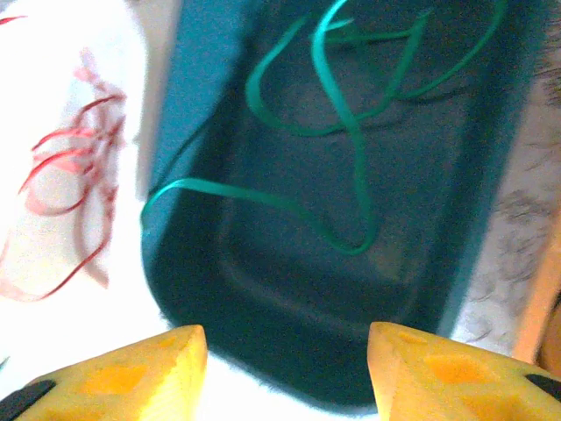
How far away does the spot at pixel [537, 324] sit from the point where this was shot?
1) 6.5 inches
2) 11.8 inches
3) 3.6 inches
1
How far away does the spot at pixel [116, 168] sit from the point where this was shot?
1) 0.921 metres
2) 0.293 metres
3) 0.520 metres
2
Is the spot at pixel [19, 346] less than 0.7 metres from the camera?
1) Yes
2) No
1
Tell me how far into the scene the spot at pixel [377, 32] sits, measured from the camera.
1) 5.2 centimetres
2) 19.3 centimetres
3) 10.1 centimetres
2
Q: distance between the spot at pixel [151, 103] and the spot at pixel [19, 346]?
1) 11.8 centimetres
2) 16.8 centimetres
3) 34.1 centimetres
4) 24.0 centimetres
3
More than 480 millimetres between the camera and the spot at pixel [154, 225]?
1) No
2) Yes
1
